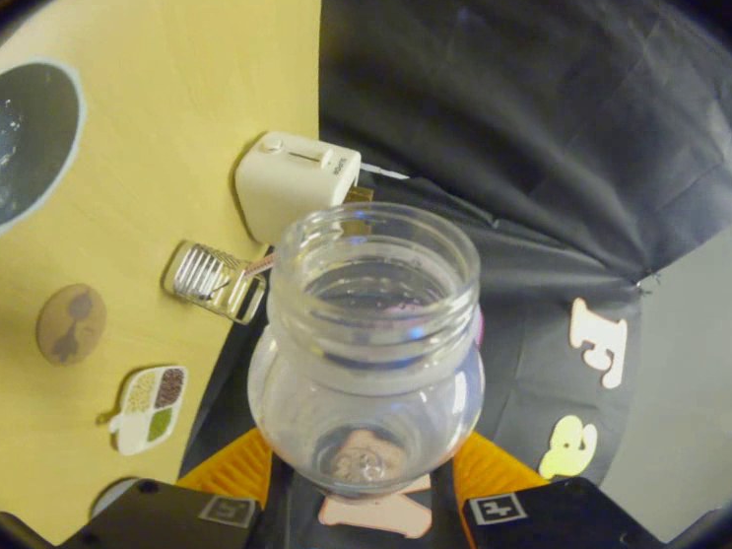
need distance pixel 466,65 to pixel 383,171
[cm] 50.0 centimetres
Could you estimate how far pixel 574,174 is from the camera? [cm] 79.1 centimetres
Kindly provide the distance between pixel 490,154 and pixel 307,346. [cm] 97.7 centimetres
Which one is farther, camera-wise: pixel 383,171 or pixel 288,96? pixel 383,171
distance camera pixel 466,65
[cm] 63.0 centimetres
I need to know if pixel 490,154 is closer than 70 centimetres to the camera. no
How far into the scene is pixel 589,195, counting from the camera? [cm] 82.3 centimetres
